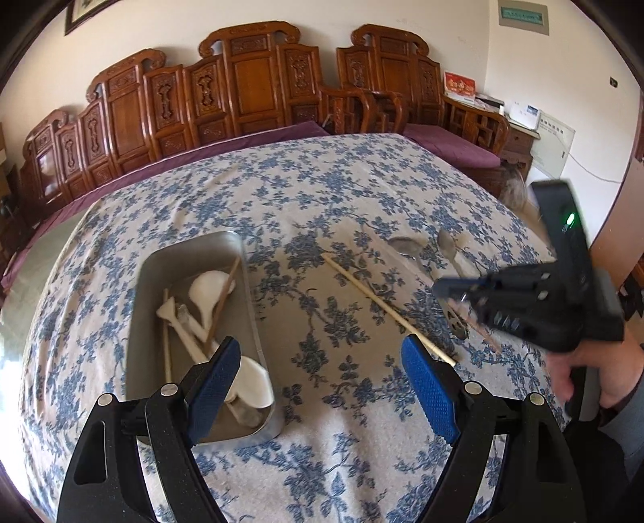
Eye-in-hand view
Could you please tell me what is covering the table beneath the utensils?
A blue and white floral tablecloth
Compared with the pale chopstick at (386, 307), is the surface at (367, 243) farther from the camera? Return a boolean.
True
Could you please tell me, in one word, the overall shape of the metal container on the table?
Rectangular
Given the surface at (321, 143) and the metal tray at (141, 322), return the one farther from the camera.
Probably the surface at (321, 143).
The surface at (181, 332) — depth? [millimetres] Roughly is fine.
207mm or so.
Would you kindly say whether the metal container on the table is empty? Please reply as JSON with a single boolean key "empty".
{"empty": false}
How far from the camera would you say the surface at (203, 120) is? [millimetres] Roughly is fine.
I'd estimate 964mm.
